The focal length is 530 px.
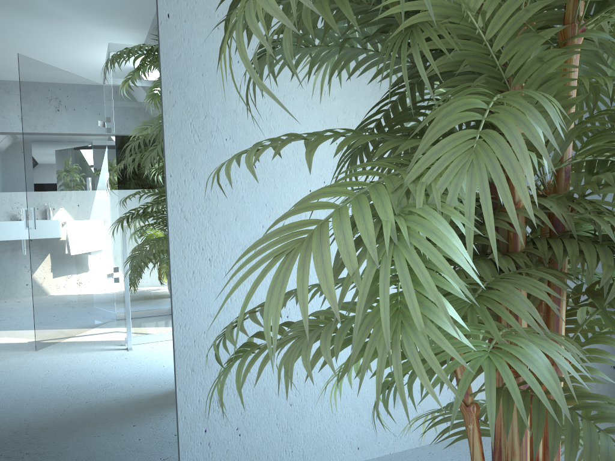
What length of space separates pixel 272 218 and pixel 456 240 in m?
1.30

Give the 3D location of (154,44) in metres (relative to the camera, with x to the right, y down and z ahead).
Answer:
(-0.47, -0.57, 1.64)

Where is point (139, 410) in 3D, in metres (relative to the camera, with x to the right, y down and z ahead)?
(-0.52, 0.56, 1.65)

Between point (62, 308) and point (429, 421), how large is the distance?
1.39 m

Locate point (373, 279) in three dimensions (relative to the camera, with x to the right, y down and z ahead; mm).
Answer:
(70, 51, 559)

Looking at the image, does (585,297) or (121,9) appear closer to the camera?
(121,9)

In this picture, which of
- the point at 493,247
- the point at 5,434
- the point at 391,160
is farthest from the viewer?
the point at 5,434

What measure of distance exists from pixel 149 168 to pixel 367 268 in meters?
1.29

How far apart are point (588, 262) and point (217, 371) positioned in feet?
4.28

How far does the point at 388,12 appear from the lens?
0.60m

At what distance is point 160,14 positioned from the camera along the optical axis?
1.63 m

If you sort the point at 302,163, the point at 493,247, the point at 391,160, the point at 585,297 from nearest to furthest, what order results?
1. the point at 493,247
2. the point at 391,160
3. the point at 302,163
4. the point at 585,297

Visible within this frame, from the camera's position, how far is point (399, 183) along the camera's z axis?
22.9 inches

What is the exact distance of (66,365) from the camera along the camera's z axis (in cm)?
157

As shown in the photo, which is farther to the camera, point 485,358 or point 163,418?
point 163,418

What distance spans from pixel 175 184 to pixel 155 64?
37 cm

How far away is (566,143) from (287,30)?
0.44 meters

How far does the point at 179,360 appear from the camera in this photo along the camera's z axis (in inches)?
66.1

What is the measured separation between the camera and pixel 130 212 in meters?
1.62

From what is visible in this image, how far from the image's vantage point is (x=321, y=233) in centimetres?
52

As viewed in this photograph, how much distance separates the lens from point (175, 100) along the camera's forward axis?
65.0 inches

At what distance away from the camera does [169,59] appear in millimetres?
1641

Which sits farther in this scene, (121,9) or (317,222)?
(121,9)
